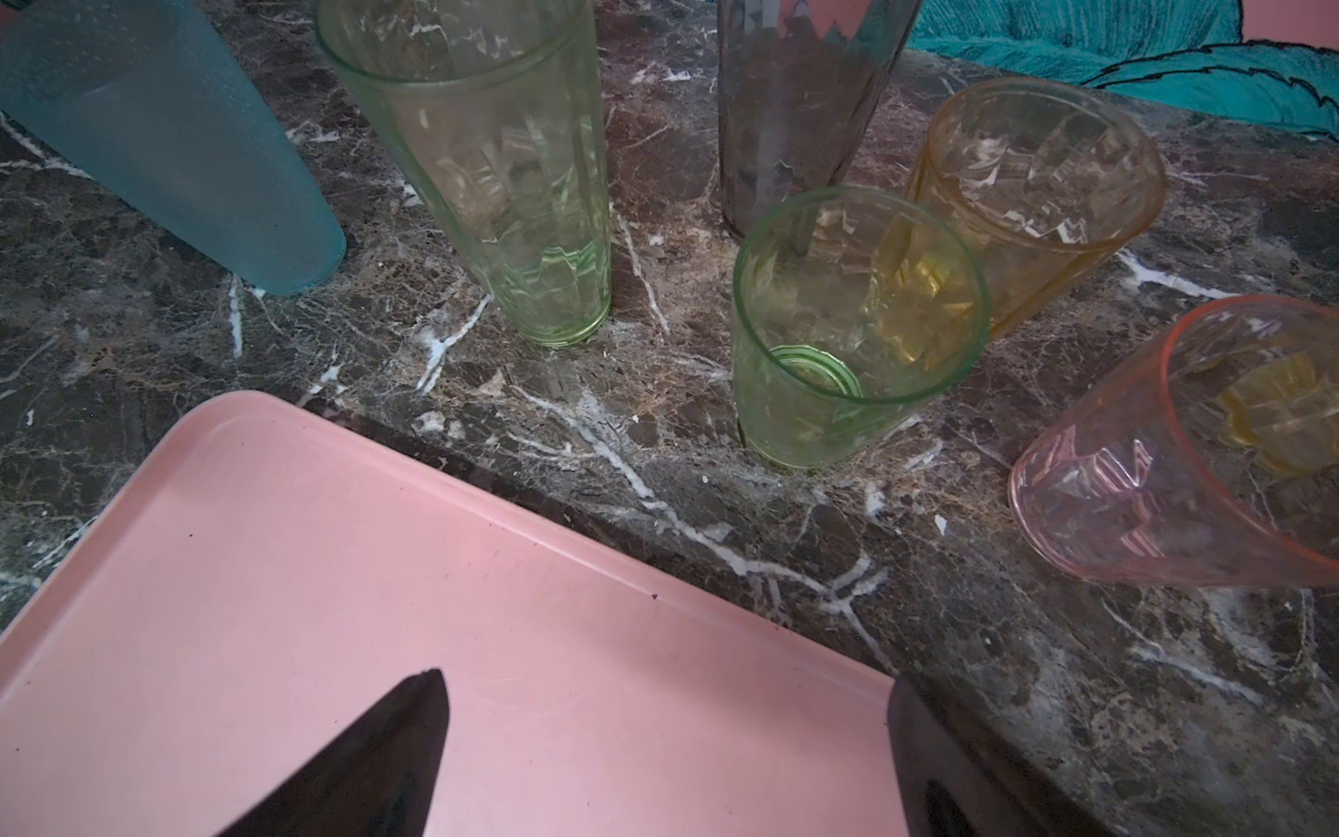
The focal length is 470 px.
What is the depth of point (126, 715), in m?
0.197
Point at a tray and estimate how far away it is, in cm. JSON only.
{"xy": [286, 568], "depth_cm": 21.7}
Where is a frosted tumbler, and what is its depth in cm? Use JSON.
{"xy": [123, 79], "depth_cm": 17.4}
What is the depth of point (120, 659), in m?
0.205
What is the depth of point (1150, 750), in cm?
18.4
